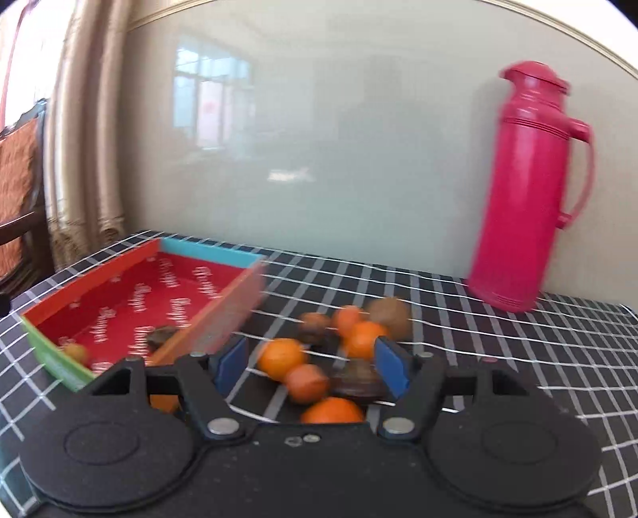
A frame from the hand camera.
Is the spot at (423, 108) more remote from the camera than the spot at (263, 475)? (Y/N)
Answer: Y
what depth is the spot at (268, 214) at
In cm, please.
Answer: 55.6
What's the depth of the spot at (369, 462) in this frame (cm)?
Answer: 4.6
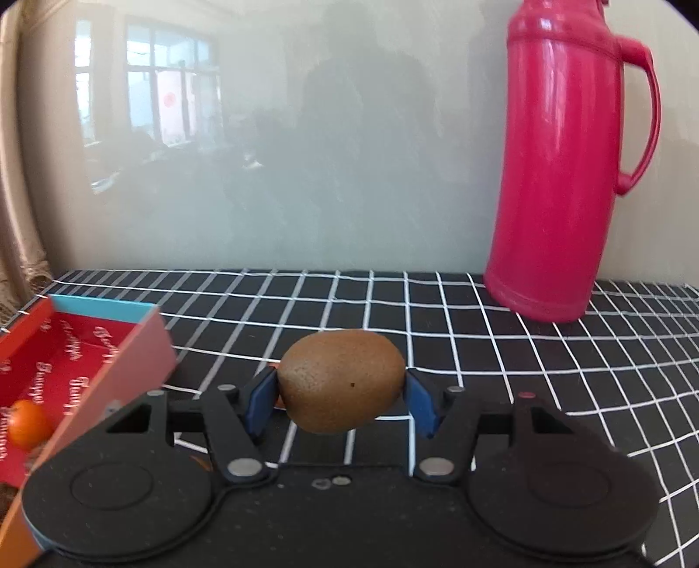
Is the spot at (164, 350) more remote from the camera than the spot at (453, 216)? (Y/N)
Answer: N
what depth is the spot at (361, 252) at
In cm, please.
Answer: 40.5
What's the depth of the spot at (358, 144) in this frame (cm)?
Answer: 34.1
